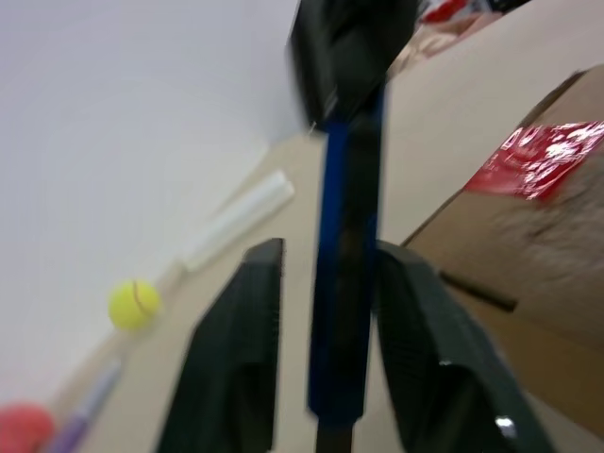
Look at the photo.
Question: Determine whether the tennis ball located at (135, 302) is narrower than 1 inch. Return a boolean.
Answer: False

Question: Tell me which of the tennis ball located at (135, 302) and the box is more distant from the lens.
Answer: The tennis ball.

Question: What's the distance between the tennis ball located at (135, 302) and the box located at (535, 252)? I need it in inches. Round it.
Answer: 18 inches.

